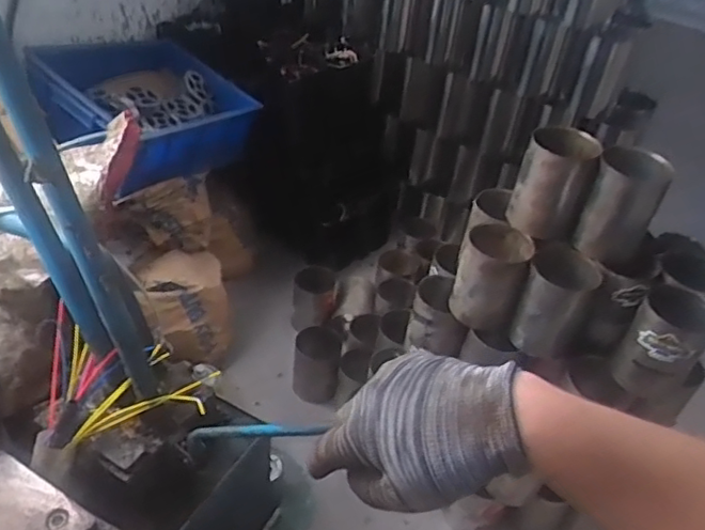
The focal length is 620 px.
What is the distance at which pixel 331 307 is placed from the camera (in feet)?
4.466

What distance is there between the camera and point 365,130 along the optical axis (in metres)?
1.581

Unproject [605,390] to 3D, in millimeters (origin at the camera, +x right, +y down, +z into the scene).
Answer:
(398, 198, 980)

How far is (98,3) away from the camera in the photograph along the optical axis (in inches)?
51.24

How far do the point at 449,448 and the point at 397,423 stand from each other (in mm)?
35

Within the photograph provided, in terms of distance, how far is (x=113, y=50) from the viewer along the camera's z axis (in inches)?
50.16

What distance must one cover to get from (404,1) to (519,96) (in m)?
0.351

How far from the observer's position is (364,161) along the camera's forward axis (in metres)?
1.578

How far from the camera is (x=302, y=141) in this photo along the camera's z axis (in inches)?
54.14

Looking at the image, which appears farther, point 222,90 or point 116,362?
point 222,90

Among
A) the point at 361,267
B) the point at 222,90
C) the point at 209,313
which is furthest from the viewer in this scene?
the point at 361,267

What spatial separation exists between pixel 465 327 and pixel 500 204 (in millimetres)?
207

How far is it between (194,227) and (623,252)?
2.662 feet

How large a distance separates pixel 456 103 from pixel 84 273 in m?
1.094

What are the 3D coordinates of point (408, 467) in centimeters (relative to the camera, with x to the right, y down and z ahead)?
(3.4, 12.1, 37.3)

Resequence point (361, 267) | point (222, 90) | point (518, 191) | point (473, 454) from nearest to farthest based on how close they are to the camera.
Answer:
point (473, 454) → point (518, 191) → point (222, 90) → point (361, 267)

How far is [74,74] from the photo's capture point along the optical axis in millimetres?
1198

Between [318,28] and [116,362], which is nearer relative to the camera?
[116,362]

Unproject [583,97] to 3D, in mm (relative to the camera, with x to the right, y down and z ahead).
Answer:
(512, -370, 1375)

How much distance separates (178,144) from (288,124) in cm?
26.1

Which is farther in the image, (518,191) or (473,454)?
(518,191)

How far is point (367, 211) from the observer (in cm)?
160.4

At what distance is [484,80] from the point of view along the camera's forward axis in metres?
1.440
